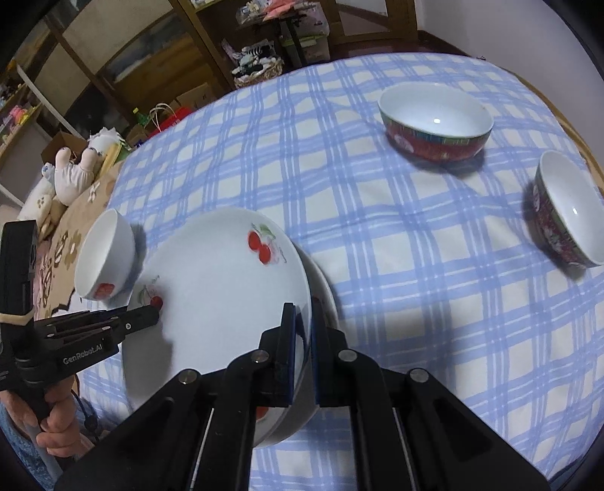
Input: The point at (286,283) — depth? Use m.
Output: 0.147
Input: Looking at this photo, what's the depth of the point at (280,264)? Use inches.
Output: 5.9
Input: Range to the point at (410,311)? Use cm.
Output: 15.1
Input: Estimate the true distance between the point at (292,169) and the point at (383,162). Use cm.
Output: 9.0
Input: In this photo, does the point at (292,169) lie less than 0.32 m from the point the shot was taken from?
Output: yes
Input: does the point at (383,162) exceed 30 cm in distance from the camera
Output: no
